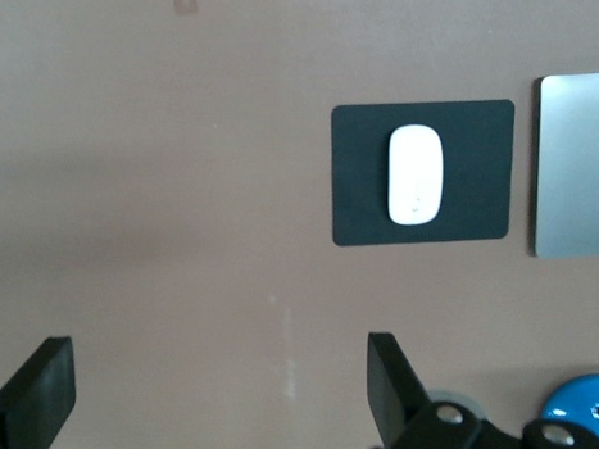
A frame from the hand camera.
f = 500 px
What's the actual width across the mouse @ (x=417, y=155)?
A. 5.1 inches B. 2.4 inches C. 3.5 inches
B. 2.4 inches

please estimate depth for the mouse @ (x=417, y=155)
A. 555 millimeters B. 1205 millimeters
A. 555 millimeters

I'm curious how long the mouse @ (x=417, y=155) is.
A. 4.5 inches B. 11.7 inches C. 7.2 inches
A. 4.5 inches

